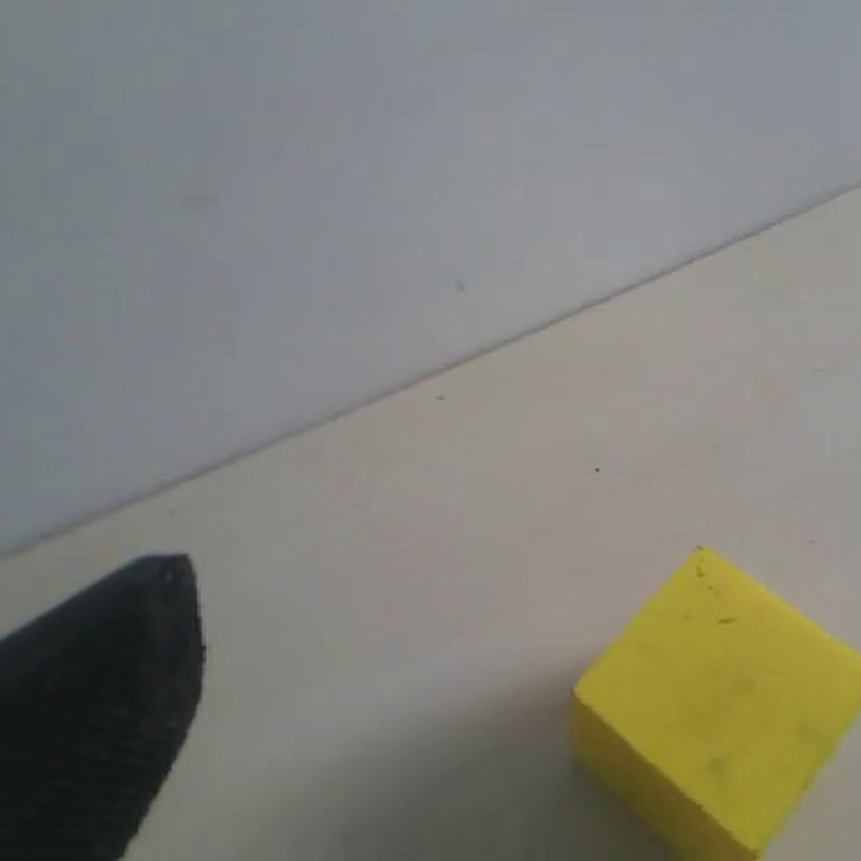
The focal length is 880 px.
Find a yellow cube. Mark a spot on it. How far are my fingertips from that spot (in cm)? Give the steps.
Where the fingertips would meet: pixel (561, 626), depth ≈ 12.0 cm
Yellow cube: pixel (709, 716), depth ≈ 22.8 cm
Ahead = object depth - fingertip depth = 22.8 - 12.0 = 10.8 cm
Right of the fingertips ≈ 4.0 cm
Down from the fingertips ≈ 5.2 cm
Straight-line distance = √(ahead² + right² + down²) = √(10.8² + 4.0² + 5.2²) = 12.6 cm
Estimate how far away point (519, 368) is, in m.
0.39
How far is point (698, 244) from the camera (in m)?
0.42
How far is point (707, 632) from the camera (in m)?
0.24
